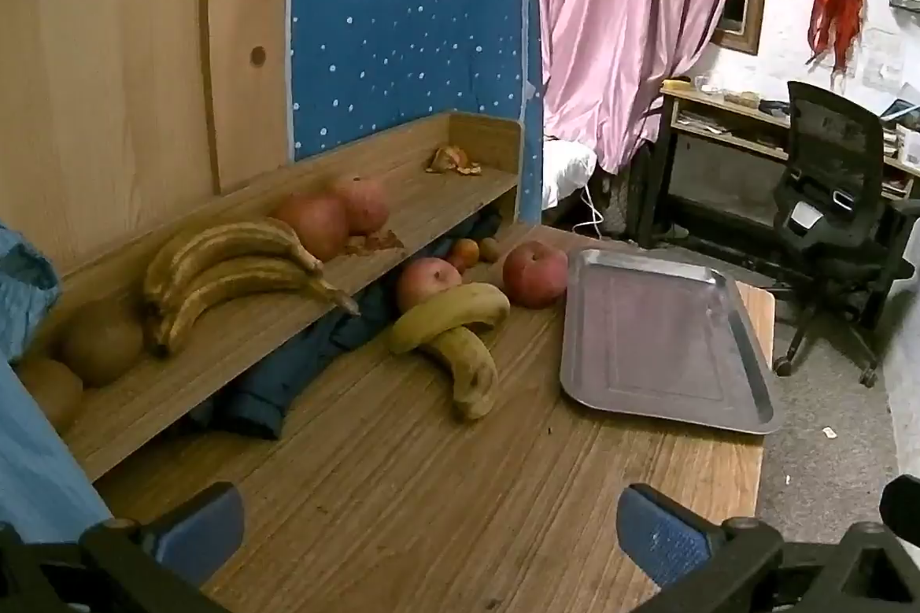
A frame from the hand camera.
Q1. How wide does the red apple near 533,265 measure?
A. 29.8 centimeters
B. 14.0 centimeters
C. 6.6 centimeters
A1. C.

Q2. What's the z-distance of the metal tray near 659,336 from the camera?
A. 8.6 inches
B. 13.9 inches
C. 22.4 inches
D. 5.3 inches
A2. C.

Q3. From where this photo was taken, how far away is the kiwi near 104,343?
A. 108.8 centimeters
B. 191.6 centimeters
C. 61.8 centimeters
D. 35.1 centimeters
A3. D.

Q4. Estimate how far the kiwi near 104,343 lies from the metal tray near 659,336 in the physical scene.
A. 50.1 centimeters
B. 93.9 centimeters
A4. A.

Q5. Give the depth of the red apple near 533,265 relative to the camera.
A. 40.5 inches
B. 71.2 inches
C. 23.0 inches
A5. C.

